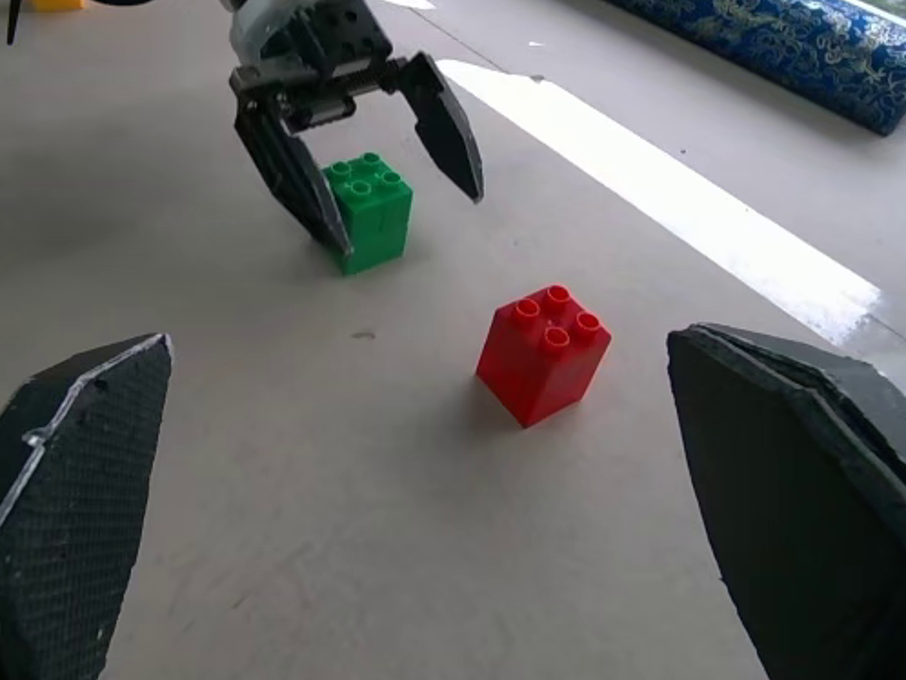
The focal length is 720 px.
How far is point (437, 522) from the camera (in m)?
0.234
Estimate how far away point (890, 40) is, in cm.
49.4
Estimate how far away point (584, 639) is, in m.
0.210
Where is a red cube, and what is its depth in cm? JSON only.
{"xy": [546, 346], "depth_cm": 24.3}
